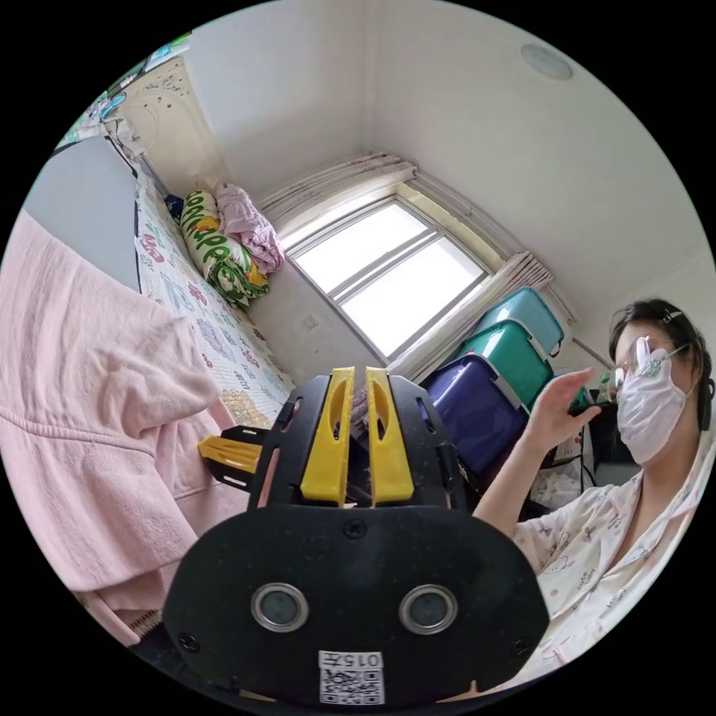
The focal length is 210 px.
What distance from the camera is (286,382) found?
4.211ft

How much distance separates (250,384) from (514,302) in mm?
1448

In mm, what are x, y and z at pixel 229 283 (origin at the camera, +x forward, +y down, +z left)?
(1197, -555, 894)

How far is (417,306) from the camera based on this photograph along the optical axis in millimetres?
1907

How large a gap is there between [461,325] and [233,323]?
149.5 centimetres

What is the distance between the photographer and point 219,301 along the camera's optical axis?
106.8 centimetres

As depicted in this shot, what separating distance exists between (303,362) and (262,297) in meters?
0.676

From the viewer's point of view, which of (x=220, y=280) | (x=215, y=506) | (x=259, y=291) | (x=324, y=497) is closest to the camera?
(x=324, y=497)

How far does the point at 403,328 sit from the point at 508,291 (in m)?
1.039

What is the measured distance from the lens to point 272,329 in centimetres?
155.6

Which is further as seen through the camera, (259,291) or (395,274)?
(395,274)

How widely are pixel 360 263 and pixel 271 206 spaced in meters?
1.165

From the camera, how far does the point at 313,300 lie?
1.607 m

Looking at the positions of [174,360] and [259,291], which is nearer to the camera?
[174,360]

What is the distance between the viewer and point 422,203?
2.072 m

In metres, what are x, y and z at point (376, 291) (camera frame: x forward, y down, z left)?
(1.926, -0.694, -0.148)

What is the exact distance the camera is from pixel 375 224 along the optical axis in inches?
85.60

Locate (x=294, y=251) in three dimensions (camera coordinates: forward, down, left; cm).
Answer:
(198.6, -120.7, 71.2)

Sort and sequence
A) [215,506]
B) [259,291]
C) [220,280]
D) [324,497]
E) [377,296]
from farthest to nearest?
[377,296]
[259,291]
[220,280]
[215,506]
[324,497]

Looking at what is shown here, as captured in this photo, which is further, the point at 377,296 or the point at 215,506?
the point at 377,296

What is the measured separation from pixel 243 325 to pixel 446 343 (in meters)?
1.372

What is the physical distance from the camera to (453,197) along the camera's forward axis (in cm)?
184.4

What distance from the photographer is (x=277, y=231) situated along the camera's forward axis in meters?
1.640
